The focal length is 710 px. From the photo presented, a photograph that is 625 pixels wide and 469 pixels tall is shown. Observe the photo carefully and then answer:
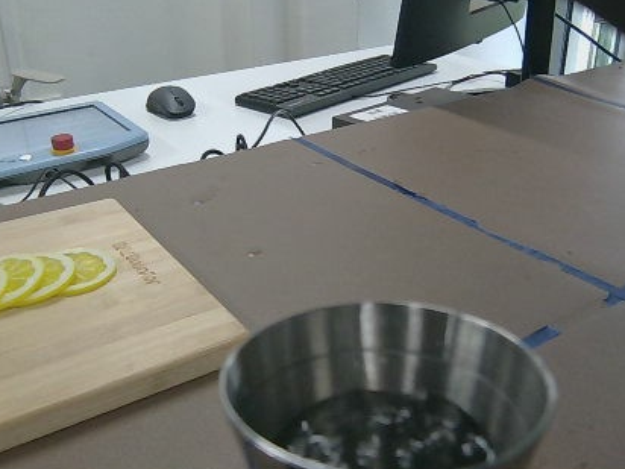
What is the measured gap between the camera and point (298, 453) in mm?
123

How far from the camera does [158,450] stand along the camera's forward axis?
0.350m

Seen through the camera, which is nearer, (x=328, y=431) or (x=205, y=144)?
(x=328, y=431)

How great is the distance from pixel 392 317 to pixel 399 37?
0.818 meters

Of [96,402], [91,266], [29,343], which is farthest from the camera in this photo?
[91,266]

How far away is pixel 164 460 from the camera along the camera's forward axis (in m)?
0.344

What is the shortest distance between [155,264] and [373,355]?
1.217 ft

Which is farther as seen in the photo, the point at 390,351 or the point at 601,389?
the point at 601,389

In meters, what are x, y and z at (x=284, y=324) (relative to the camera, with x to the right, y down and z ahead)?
(-0.005, 0.016, 0.123)

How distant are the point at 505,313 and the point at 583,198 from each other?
0.218 metres

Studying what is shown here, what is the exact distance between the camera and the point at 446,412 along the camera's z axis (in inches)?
5.01

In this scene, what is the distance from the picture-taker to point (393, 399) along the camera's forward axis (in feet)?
0.428

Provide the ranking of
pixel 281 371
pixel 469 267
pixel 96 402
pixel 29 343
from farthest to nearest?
pixel 469 267 > pixel 29 343 > pixel 96 402 > pixel 281 371

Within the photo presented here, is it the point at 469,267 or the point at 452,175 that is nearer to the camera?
the point at 469,267

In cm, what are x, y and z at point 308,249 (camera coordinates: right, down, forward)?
(-0.3, 1.1, 53.8)

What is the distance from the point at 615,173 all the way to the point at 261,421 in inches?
25.07

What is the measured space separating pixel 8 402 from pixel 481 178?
0.460 metres

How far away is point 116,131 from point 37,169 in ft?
0.483

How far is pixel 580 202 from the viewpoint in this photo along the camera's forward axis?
613mm

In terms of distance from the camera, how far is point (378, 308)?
13.1cm

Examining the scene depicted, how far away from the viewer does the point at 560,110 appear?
0.868m

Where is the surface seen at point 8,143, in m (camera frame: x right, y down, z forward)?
(-0.427, -0.128, 0.989)

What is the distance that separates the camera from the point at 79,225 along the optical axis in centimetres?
53.8
